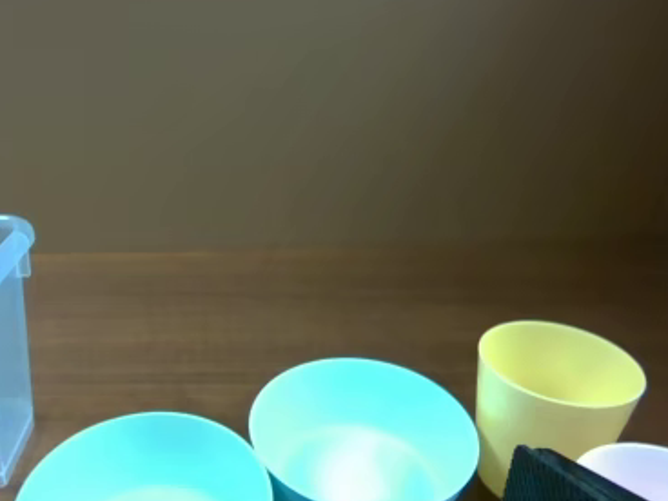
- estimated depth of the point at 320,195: 63.0 cm
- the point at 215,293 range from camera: 54.0 cm
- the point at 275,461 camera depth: 33.6 cm
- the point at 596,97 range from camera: 64.7 cm
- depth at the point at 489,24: 59.2 cm
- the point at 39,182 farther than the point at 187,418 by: 25.5 cm
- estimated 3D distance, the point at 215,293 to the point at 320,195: 16.3 cm
